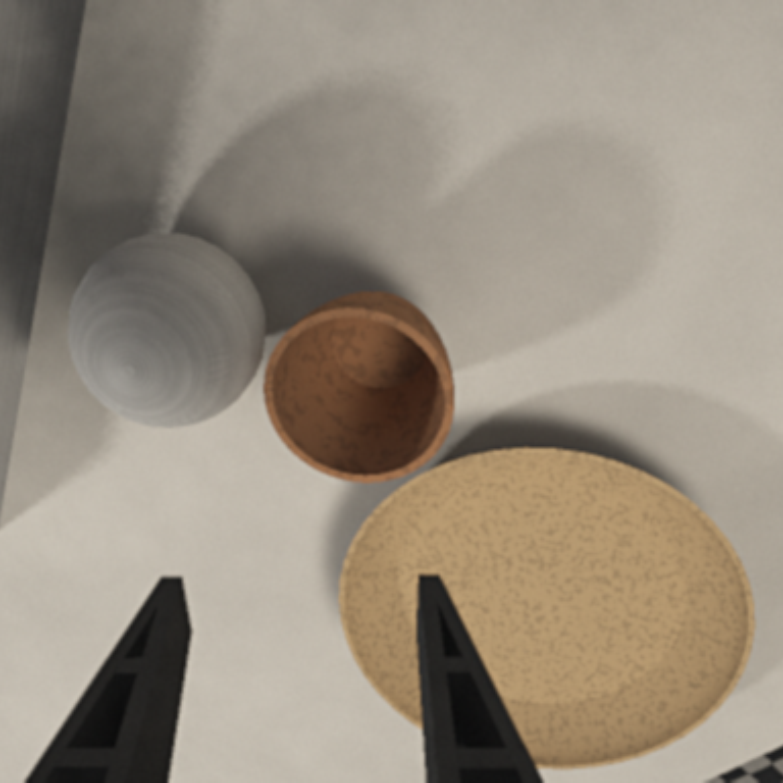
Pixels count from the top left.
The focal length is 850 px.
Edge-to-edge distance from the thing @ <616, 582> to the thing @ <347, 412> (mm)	16
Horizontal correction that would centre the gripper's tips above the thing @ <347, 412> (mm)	13
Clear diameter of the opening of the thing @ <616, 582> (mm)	129
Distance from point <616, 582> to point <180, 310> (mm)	170
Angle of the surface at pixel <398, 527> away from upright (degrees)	56
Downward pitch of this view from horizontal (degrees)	63
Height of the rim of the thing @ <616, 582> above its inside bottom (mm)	14
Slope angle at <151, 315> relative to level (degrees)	35
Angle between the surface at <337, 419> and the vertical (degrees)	14
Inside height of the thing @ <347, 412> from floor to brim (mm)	39
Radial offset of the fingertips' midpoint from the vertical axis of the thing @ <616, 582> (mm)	110
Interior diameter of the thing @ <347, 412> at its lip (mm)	48
